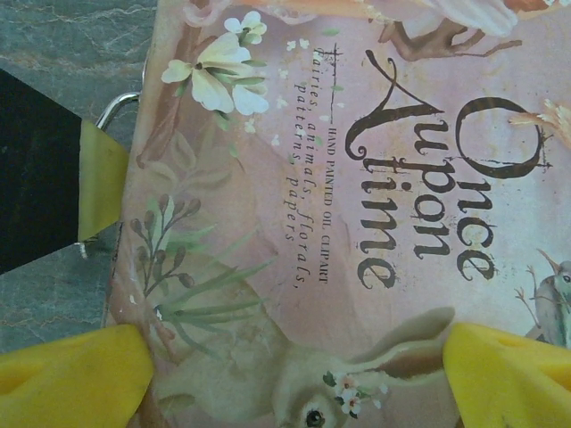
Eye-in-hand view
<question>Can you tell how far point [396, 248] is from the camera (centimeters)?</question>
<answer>Point [396, 248] sits about 10.8 cm away.</answer>
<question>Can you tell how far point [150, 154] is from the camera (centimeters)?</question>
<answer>Point [150, 154] sits about 11.1 cm away.</answer>
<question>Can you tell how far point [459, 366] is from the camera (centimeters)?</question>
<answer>Point [459, 366] sits about 8.6 cm away.</answer>
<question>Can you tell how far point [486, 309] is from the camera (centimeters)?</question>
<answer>Point [486, 309] sits about 10.5 cm away.</answer>
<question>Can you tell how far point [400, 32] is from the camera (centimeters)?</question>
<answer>Point [400, 32] sits about 11.7 cm away.</answer>
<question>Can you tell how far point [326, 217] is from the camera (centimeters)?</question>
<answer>Point [326, 217] sits about 10.9 cm away.</answer>
